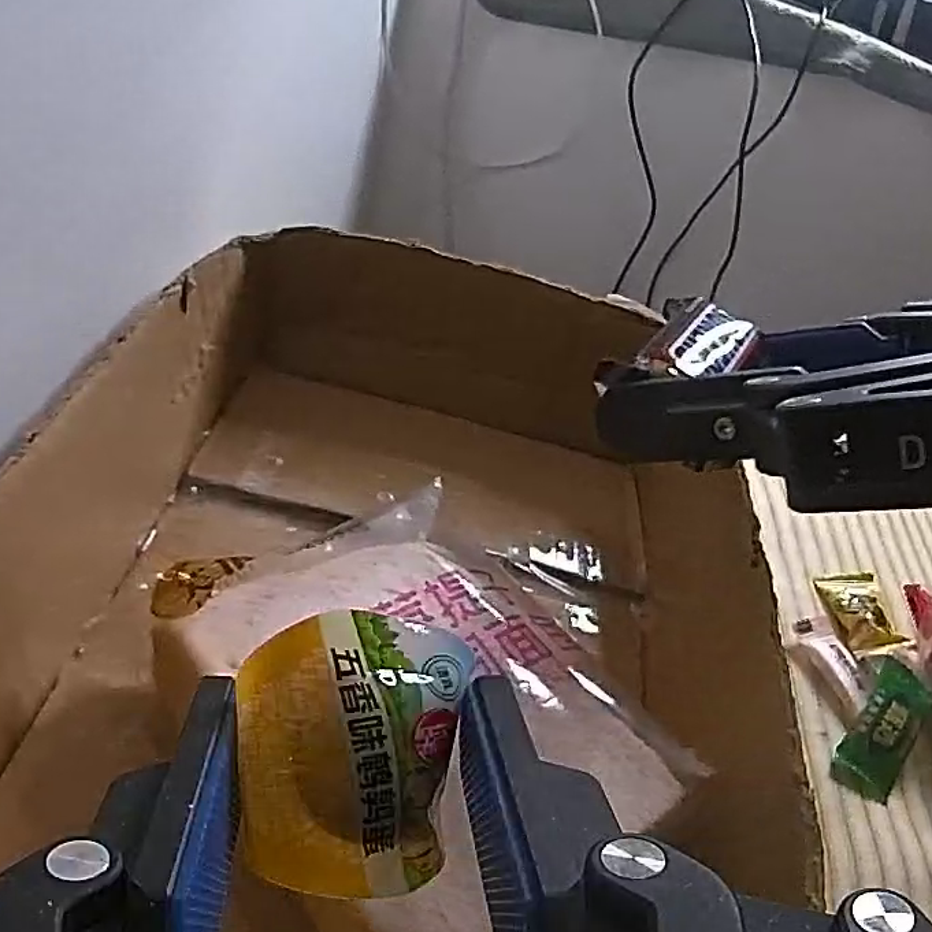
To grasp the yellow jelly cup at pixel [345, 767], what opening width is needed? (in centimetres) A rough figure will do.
Around 3 centimetres.

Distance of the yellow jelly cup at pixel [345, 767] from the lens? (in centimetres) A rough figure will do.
Around 11 centimetres.

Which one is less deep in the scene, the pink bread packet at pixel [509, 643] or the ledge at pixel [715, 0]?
The pink bread packet.

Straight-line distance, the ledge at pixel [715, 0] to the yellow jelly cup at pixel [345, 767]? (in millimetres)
Around 644 millimetres.

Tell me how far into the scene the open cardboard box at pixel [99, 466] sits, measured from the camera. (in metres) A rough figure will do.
Around 0.21 metres.

